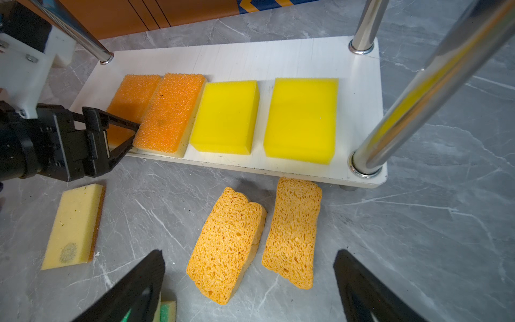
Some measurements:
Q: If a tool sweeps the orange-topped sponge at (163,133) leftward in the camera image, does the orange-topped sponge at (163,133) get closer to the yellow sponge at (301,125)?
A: no
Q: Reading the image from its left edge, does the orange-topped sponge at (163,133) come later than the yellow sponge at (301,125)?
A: no
